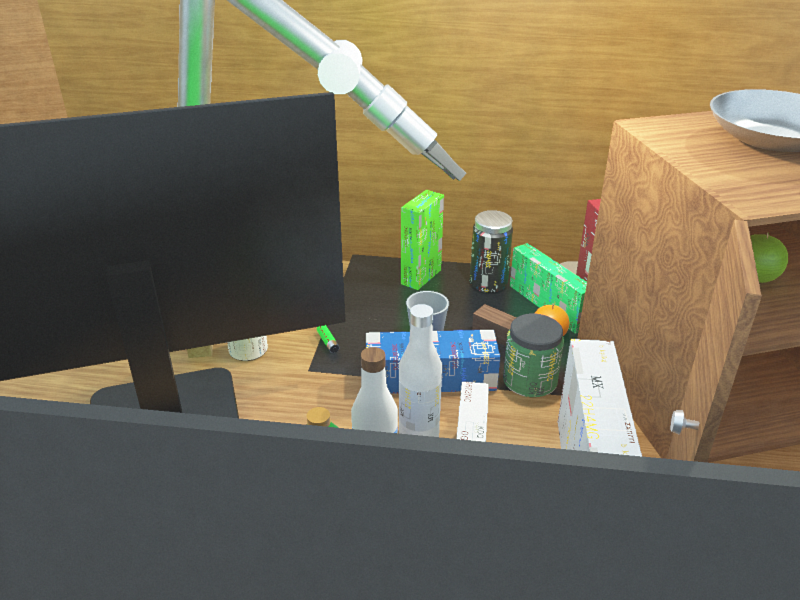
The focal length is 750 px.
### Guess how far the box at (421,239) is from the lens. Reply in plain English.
1.40 m, roughly.

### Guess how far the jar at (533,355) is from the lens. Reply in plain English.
1.15 m, roughly.

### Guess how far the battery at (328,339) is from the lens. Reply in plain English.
1.30 m, roughly.

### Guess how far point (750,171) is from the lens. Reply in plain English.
0.95 m, roughly.

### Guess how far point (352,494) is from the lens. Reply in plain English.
0.76 m, roughly.

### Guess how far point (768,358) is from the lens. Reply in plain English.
1.27 m, roughly.

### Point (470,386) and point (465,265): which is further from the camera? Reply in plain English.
Point (465,265) sits farther back.

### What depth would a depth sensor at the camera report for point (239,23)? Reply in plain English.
Approximately 1.56 m.

